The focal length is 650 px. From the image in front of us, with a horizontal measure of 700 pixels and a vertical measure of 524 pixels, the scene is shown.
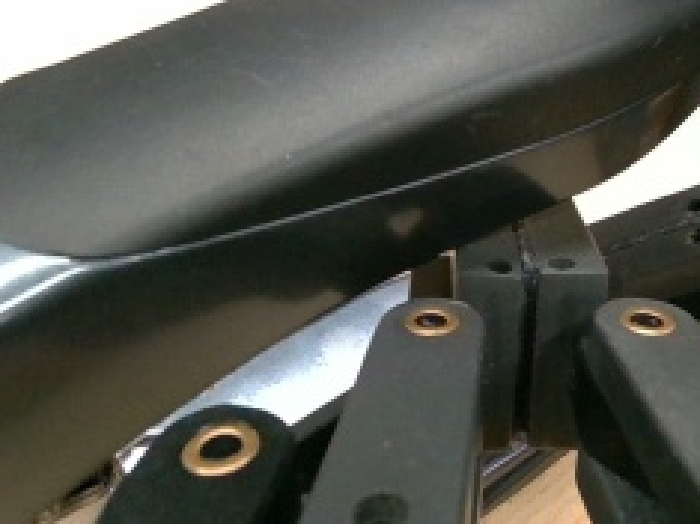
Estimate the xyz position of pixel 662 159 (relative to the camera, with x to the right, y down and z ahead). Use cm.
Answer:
(9.7, -3.2, 18.8)

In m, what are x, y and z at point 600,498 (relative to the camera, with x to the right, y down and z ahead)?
(0.029, 0.028, 0.073)

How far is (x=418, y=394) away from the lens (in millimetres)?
61

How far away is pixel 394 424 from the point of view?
0.188 feet

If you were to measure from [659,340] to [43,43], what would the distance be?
0.735ft

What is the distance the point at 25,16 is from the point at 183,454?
0.741 feet

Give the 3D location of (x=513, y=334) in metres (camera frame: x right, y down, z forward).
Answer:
(0.021, 0.009, 0.081)

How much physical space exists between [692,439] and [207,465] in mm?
40

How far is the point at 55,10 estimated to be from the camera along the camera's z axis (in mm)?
240

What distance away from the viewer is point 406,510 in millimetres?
49

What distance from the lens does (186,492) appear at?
5.4cm

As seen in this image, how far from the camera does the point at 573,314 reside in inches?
3.04

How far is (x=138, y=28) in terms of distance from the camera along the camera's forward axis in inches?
9.15

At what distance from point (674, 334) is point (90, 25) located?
0.226 metres

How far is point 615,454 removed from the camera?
0.068 m

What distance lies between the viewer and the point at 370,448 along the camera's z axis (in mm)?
54

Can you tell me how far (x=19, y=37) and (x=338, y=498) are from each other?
229mm
